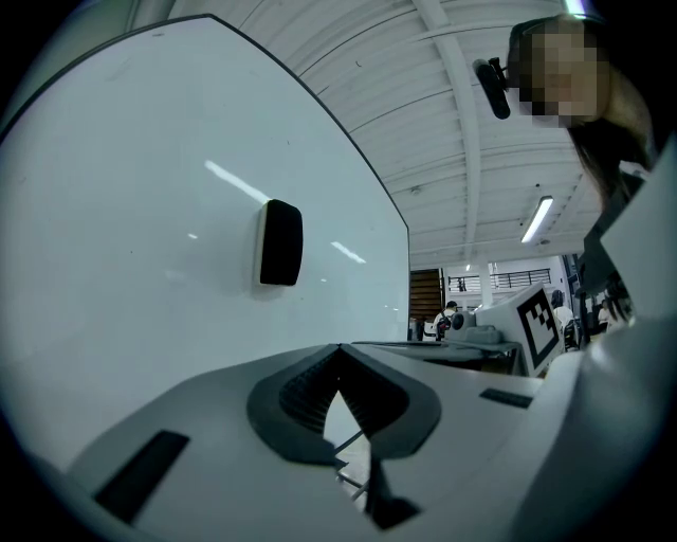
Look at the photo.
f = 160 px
Compared to the point at [194, 320], how much farther from the lens is the point at [311, 210] (metres)? Leave out the unit.
0.155

Which is nearer in depth, the point at [366, 270] or the point at [274, 333]?
point at [274, 333]

Let me know whether the point at [226, 306] is farther from the camera than 0.39 metres. Reply YES or NO.
NO.

